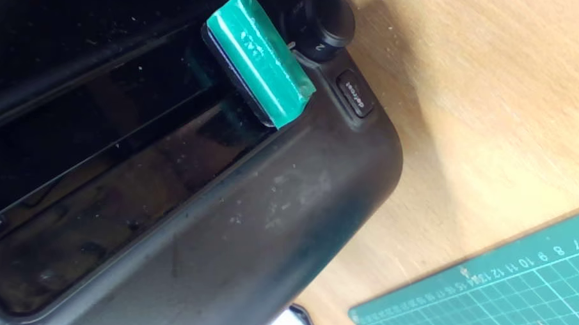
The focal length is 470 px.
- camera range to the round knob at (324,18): 246 millimetres.
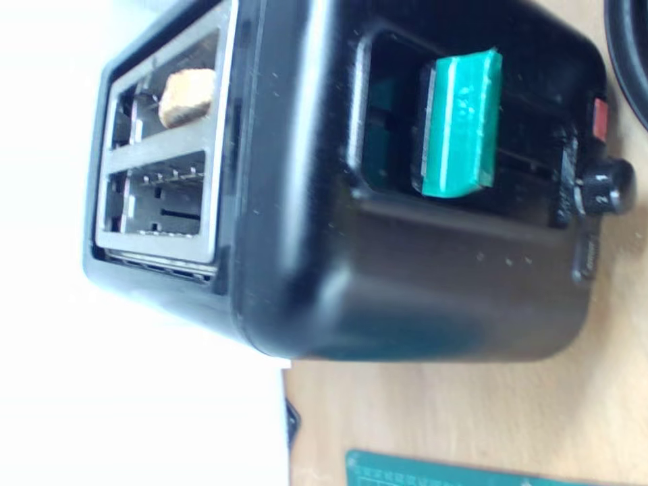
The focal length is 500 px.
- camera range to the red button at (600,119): 313 millimetres.
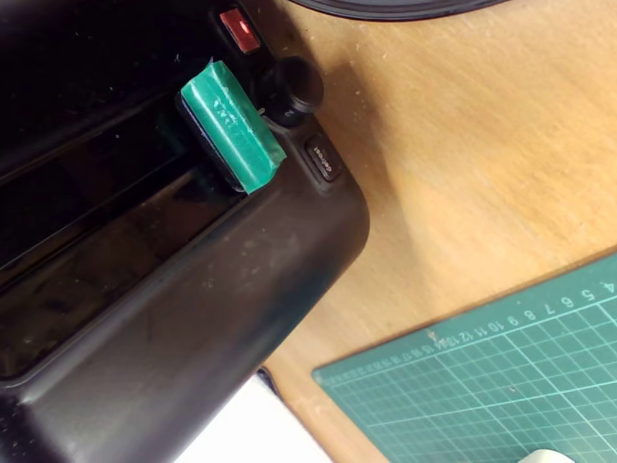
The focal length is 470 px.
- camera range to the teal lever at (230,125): 211 millimetres.
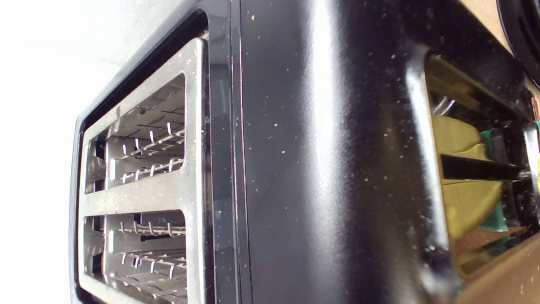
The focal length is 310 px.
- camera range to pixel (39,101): 483 millimetres.
